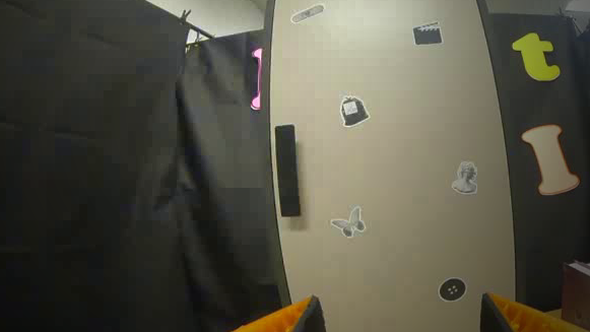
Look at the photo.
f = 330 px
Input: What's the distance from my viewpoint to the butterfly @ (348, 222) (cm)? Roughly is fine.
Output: From where the picture was taken, the butterfly @ (348, 222) is about 46 cm away.
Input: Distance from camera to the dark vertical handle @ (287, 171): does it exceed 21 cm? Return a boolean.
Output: True
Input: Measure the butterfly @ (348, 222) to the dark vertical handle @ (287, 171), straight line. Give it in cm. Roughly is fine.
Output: distance from the butterfly @ (348, 222) to the dark vertical handle @ (287, 171) is roughly 12 cm
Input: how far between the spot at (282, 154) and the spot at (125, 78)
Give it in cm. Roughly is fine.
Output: The straight-line distance between the spot at (282, 154) and the spot at (125, 78) is 124 cm.
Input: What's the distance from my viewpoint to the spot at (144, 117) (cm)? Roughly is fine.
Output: The spot at (144, 117) lies at roughly 141 cm from the camera.
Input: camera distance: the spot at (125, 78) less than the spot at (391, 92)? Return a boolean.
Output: False
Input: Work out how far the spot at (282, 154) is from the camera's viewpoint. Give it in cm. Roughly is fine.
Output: The range from the camera to the spot at (282, 154) is 48 cm.
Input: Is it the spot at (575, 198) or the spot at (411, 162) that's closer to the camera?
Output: Comparing the spot at (575, 198) with the spot at (411, 162), the nearer to the camera is the spot at (411, 162).
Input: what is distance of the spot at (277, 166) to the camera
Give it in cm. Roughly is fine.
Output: Seen from the camera, the spot at (277, 166) lies at a depth of 49 cm.
